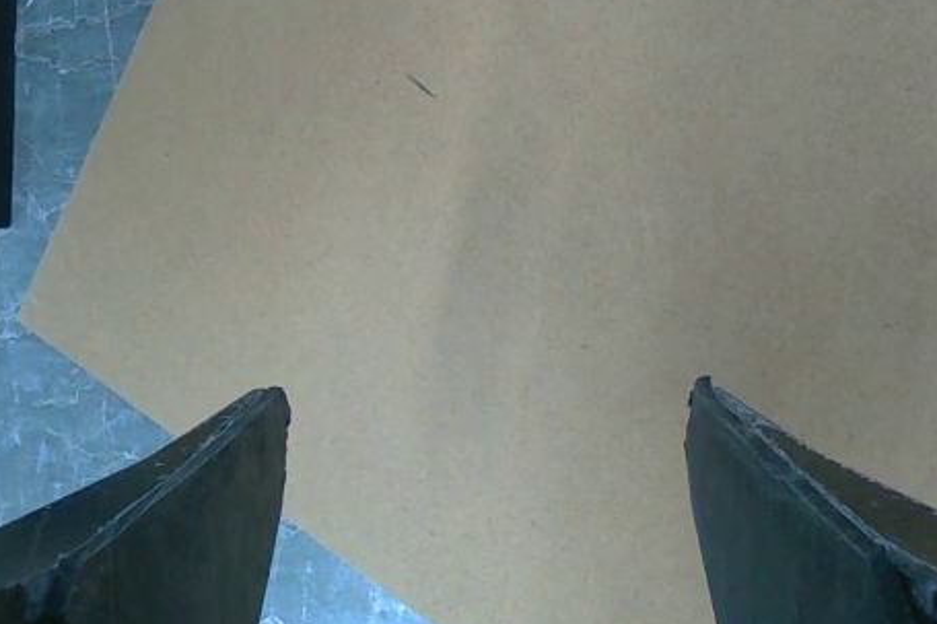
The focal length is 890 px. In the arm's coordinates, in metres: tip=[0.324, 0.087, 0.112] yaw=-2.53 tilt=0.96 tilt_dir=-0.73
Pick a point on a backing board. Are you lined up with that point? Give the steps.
Backing board: at (779, 116)
Going straight down, the gripper lands at: (605, 378)
Error right in the image ≈ 0.047 m
Error up in the image ≈ 0.069 m
Image right, in the arm's axes = (cos(yaw), sin(yaw)) = (cos(-2.53), sin(-2.53)) = (-0.819, -0.574)
Image up, in the arm's axes = (-sin(yaw), cos(yaw)) = (0.574, -0.819)
Move = error right · image right + error up · image up = 0.047 · (-0.819, -0.574) + 0.069 · (0.574, -0.819) = (0.001, -0.083) m
Target = tip + move = (0.324, 0.087) + (0.001, -0.083) = (0.325, 0.004) m
Distance to move = √(0.001² + (-0.083)²) = 0.083 m
Lined up (within 0.02 m)? 0.083 ≥ 0.02, so no
